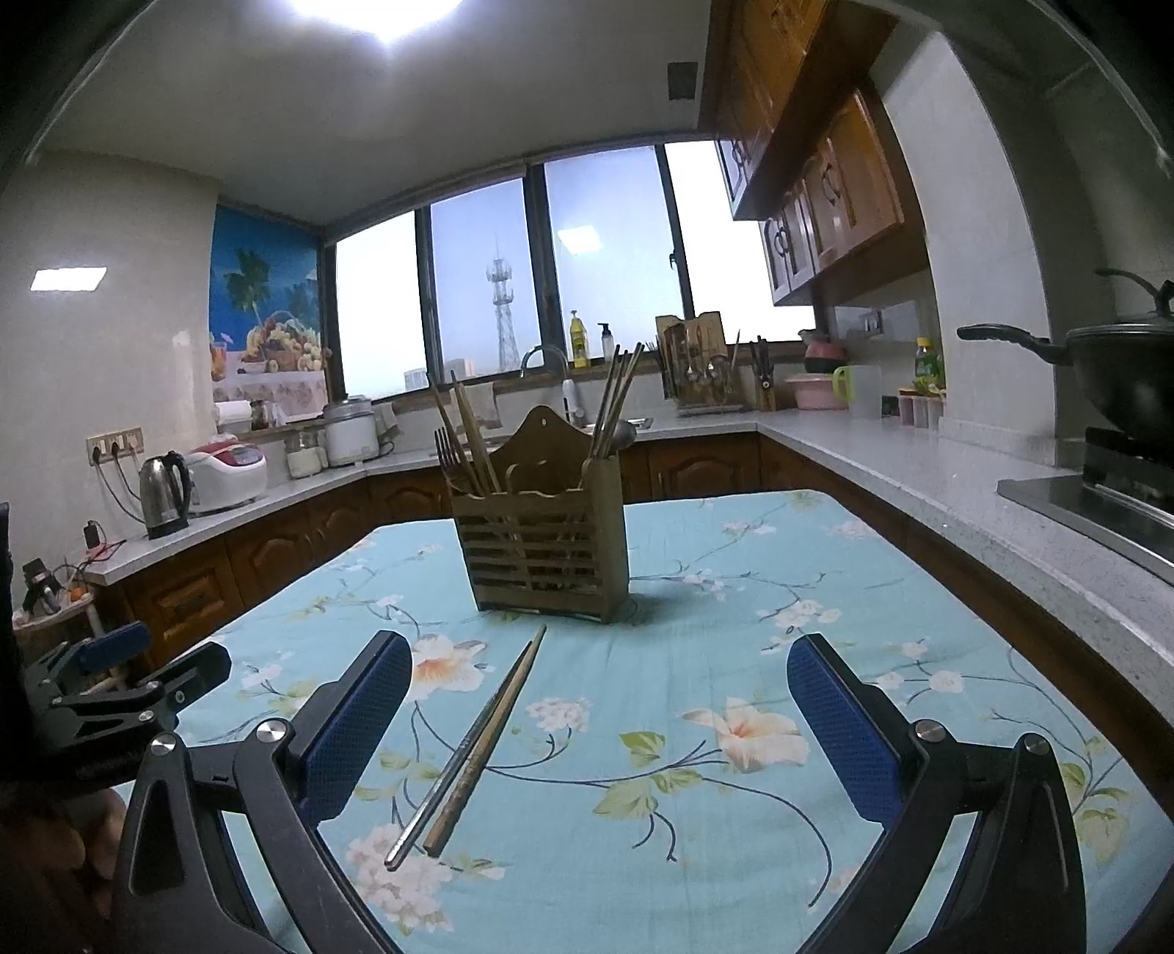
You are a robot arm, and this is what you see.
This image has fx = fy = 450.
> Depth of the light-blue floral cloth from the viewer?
About 18.6 cm.
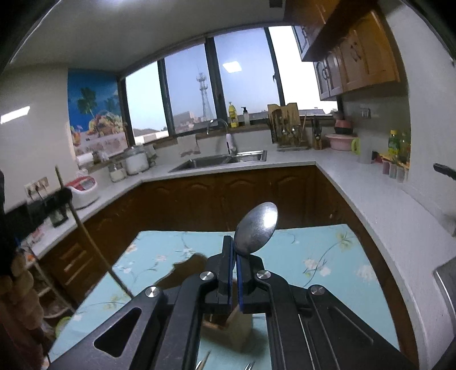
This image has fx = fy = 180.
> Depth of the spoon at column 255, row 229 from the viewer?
About 10.0 cm.
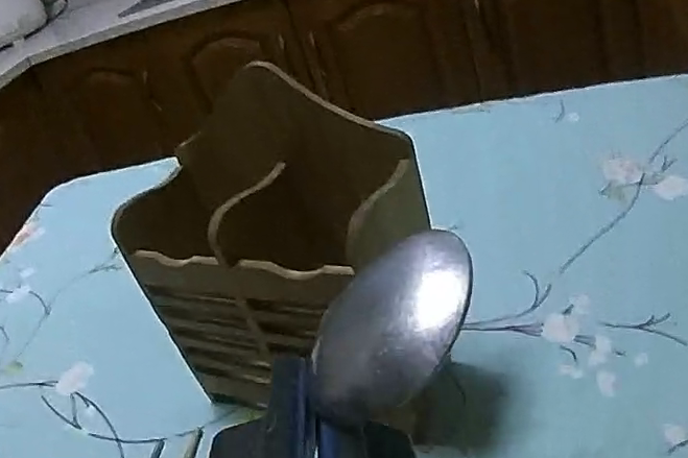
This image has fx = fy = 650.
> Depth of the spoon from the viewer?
About 10.1 cm.
